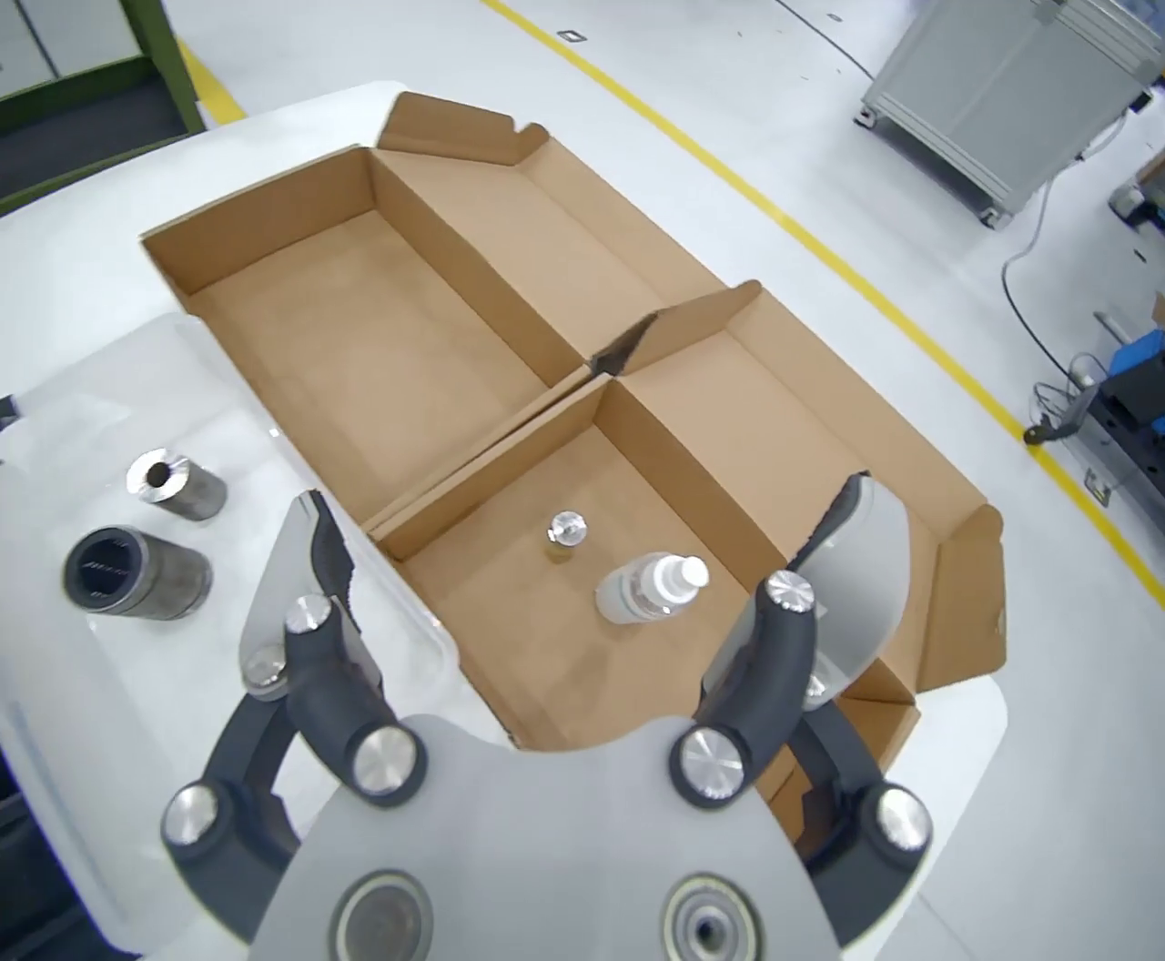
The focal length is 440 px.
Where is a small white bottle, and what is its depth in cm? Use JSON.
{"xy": [652, 588], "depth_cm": 24.1}
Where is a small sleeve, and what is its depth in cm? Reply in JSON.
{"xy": [176, 487], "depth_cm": 28.0}
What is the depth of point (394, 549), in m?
0.30
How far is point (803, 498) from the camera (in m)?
0.36
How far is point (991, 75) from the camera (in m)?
1.41
